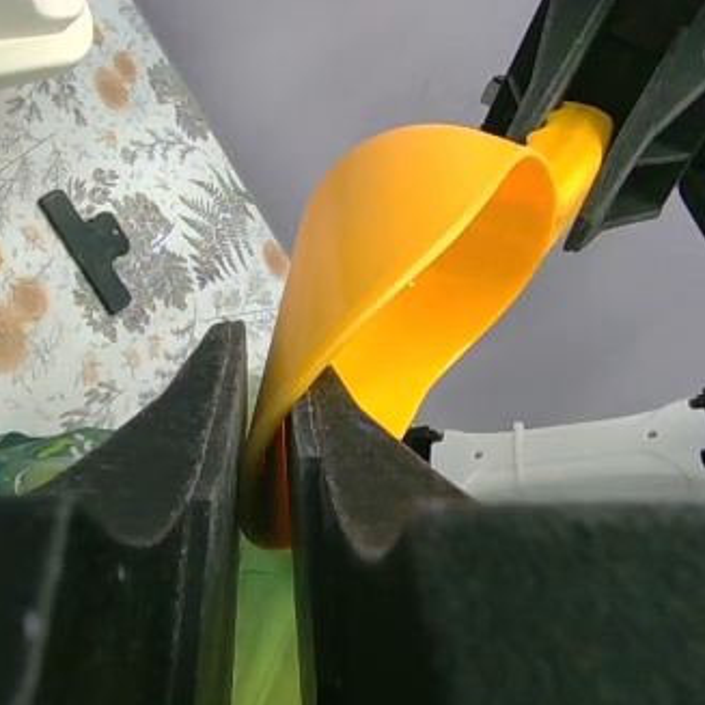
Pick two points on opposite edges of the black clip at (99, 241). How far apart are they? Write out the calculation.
Real span: about 4.4 cm
Endpoints: (73, 259), (120, 229)
Span in pixels = sqrt((120 - 73)^2 + (259 - 229)^2) = 56 px
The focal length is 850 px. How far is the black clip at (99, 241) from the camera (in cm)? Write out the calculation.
Depth = focal length * real span / span in pixels = 850 * 4.4 / 56 = 66.8 cm
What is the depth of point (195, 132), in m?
0.826
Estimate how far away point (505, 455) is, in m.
0.615
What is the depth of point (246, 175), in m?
0.910
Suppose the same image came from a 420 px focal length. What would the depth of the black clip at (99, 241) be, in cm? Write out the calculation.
Depth = focal length * real span / span in pixels = 420 * 4.4 / 56 = 33.0 cm
